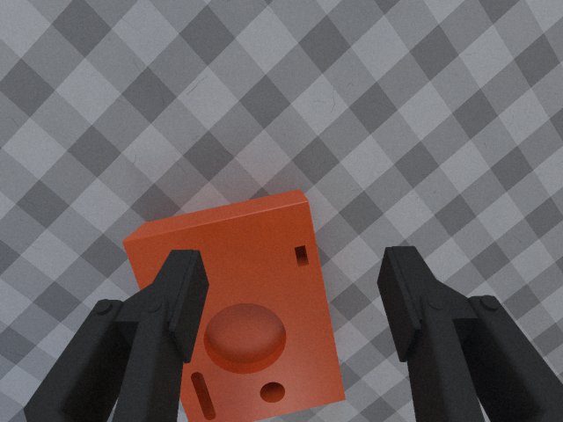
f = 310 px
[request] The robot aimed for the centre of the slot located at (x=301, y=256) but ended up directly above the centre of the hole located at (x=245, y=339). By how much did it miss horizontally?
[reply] 5.3 cm
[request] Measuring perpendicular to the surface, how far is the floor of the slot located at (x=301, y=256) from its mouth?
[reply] 1.0 cm
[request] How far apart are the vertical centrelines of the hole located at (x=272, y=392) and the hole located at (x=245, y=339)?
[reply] 3.7 cm
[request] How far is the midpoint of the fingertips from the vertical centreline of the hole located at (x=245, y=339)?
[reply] 5.8 cm
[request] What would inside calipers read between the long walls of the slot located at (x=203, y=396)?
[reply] 0.6 cm
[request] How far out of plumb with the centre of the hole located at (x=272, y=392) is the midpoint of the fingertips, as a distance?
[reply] 8.9 cm
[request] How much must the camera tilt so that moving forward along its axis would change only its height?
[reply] 15 degrees
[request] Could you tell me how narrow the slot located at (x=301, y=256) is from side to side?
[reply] 0.5 cm
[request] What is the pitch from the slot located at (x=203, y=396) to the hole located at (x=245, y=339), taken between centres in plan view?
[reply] 4.1 cm
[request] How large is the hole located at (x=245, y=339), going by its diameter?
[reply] 4.2 cm
